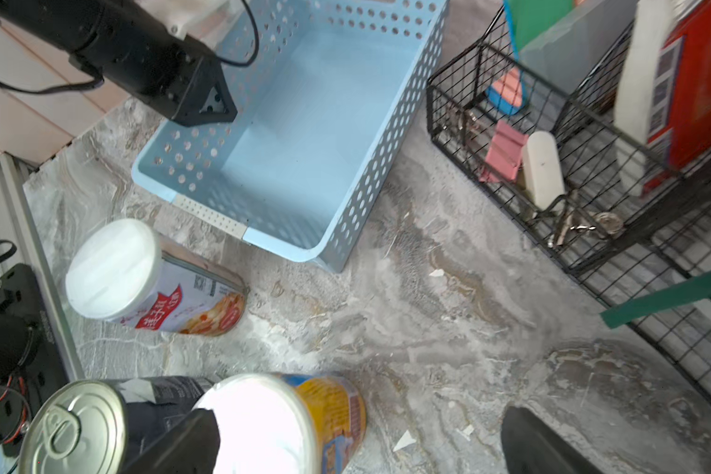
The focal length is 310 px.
the white-lidded jar near (x=136, y=281) lateral side relative to the gripper: Left
camera-to-light blue basket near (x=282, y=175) distance: 358 mm
the light blue basket lateral offset from the fingertips: Left 94 mm
